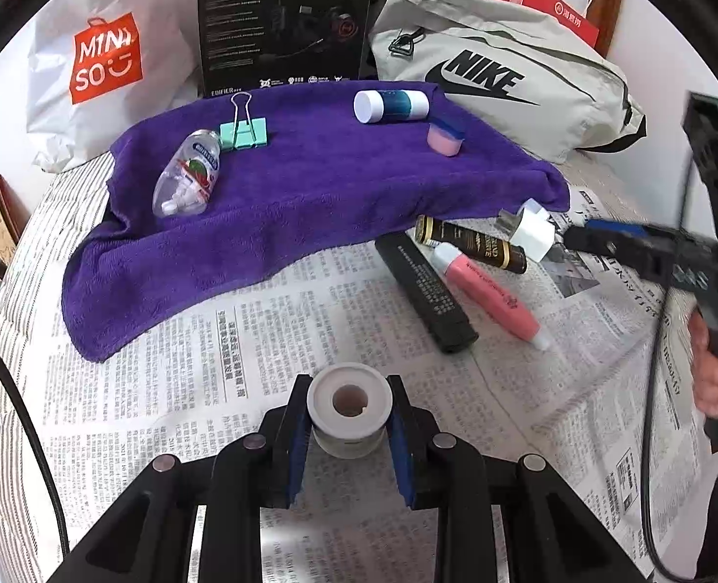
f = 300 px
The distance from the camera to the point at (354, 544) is 0.08 metres.
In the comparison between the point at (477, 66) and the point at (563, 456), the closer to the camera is the point at (563, 456).
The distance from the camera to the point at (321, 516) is 0.09 metres.
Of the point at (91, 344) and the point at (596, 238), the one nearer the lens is the point at (91, 344).
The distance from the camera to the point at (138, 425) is 0.10 metres.
